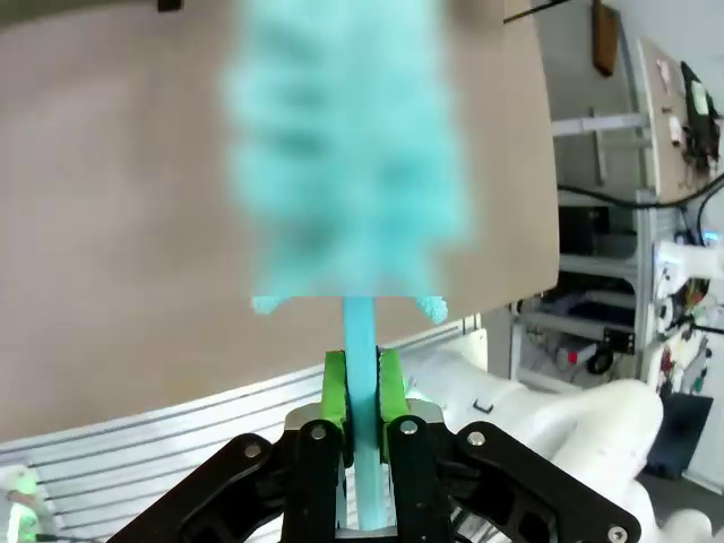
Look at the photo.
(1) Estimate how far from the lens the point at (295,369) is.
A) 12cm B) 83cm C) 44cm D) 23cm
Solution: C)
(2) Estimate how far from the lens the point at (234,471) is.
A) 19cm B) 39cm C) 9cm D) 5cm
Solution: C)
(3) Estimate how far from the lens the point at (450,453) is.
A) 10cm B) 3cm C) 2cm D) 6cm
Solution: A)
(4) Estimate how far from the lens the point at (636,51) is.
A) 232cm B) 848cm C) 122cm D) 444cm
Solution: A)
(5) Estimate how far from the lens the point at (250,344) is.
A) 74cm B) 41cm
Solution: B)
